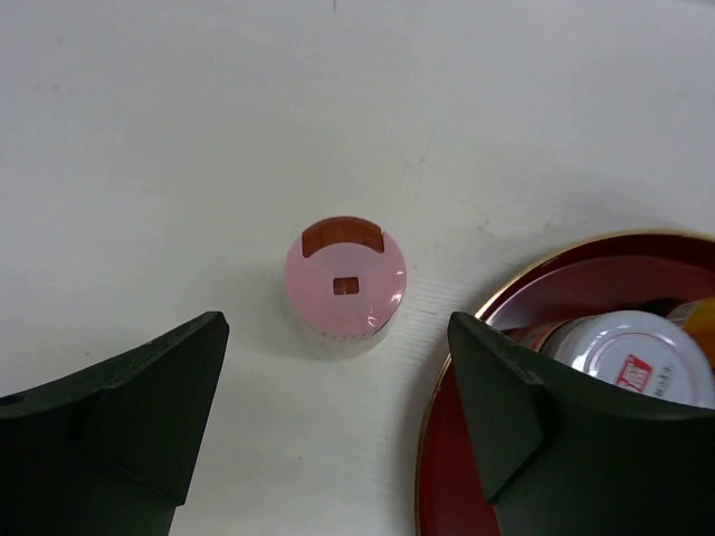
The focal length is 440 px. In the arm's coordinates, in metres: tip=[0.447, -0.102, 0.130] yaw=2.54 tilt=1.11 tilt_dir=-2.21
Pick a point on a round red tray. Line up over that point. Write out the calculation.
Round red tray: at (611, 273)
Going straight down, the gripper lands at: (334, 326)
Offset right in the image ≈ 0.179 m
Offset up in the image ≈ 0.044 m
Image right, in the arm's axes = (cos(yaw), sin(yaw)) = (cos(2.54), sin(2.54)) = (-0.824, 0.566)
Image up, in the arm's axes = (-sin(yaw), cos(yaw)) = (-0.566, -0.824)
Move = offset right × image right + offset up × image up = 0.179 × (-0.824, 0.566) + 0.044 × (-0.566, -0.824) = (-0.172, 0.065) m
New position = tip + move = (0.447, -0.102) + (-0.172, 0.065) = (0.275, -0.037) m
Distance to move = √((-0.172)² + 0.065²) = 0.184 m
Already lined up (within 0.02 m)? 0.184 ≥ 0.02, so no
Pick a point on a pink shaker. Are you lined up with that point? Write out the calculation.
Pink shaker: at (346, 274)
Going straight down, the gripper lands at: (334, 326)
Offset right in the image ≈ 0.004 m
Offset up in the image ≈ 0.019 m
Image right, in the arm's axes = (cos(yaw), sin(yaw)) = (cos(2.54), sin(2.54)) = (-0.824, 0.566)
Image up, in the arm's axes = (-sin(yaw), cos(yaw)) = (-0.566, -0.824)
Move = offset right × image right + offset up × image up = 0.004 × (-0.824, 0.566) + 0.019 × (-0.566, -0.824) = (-0.014, -0.013) m
New position = tip + move = (0.447, -0.102) + (-0.014, -0.013) = (0.433, -0.115) m
Distance to move = √((-0.014)² + (-0.013)²) = 0.019 m
Lined up (within 0.02 m)? 0.019 < 0.02, so yes
